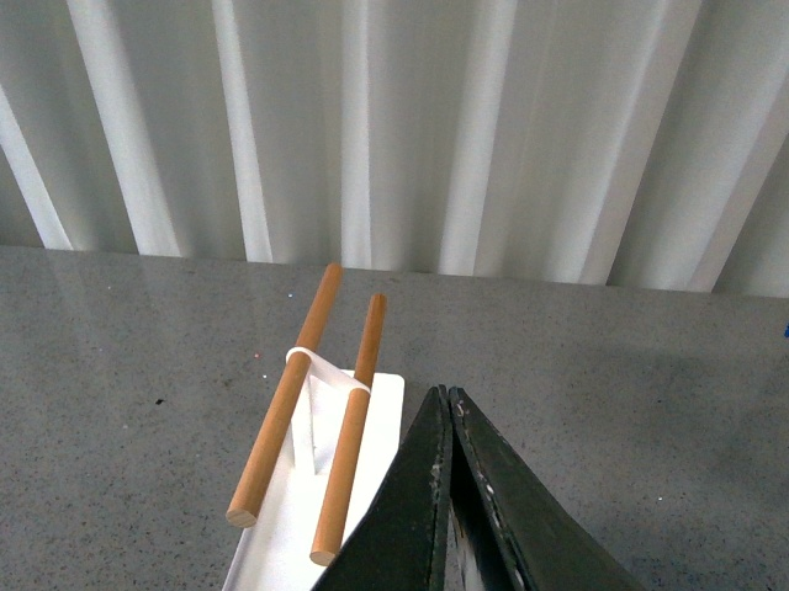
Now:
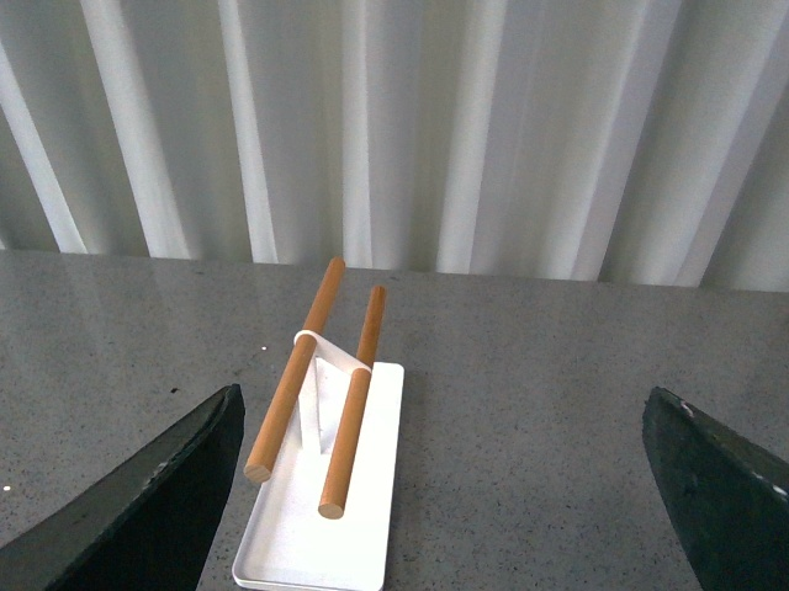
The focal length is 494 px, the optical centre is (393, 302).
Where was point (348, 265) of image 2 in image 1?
[346, 266]
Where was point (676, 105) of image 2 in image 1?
[695, 102]
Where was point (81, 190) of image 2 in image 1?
[66, 183]
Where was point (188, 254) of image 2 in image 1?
[178, 251]
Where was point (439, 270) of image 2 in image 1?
[442, 271]
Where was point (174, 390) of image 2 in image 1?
[159, 402]
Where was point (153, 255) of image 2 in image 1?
[142, 252]
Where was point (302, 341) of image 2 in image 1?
[295, 360]
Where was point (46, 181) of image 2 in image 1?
[28, 174]
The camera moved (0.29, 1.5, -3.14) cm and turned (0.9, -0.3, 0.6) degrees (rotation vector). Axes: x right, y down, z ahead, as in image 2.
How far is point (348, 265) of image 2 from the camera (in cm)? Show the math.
Same point in image 1: (346, 266)
Lens distortion: small
Corrected for the turn = (346, 266) rotated by (-0.9, 0.3, -0.6) degrees = (348, 274)
Parallax in y = 274 - 265 = 9 px, too small to triangulate
Depth: about 74.7 cm
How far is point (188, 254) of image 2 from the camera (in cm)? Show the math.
Same point in image 1: (178, 251)
Lens distortion: small
Corrected for the turn = (178, 251) rotated by (-0.9, 0.3, -0.6) degrees = (181, 261)
Parallax in x = 181 - 188 = -7 px, too small to triangulate
Depth: about 73.6 cm
